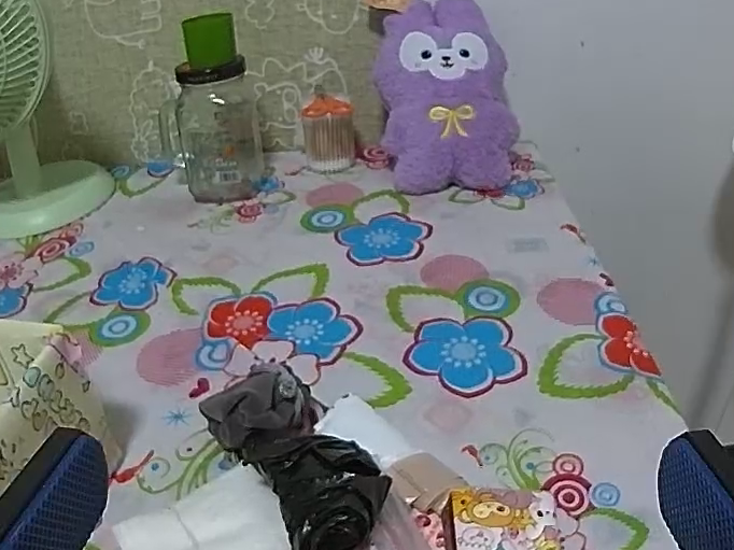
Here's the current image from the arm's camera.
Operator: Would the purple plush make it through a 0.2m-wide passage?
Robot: Yes.
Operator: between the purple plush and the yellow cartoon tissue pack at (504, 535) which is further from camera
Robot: The purple plush.
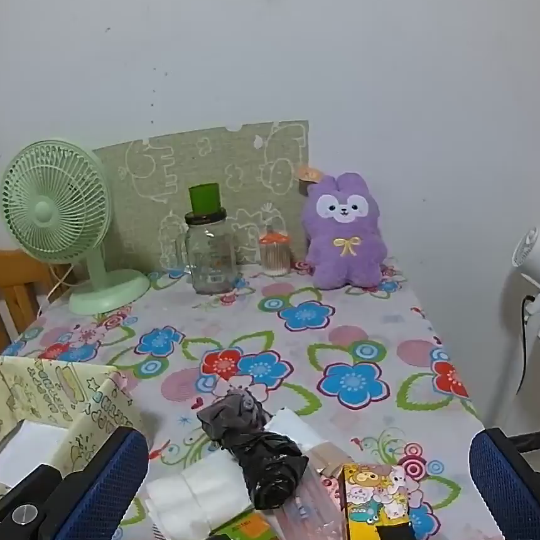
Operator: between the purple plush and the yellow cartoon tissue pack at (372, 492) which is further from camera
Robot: The purple plush.
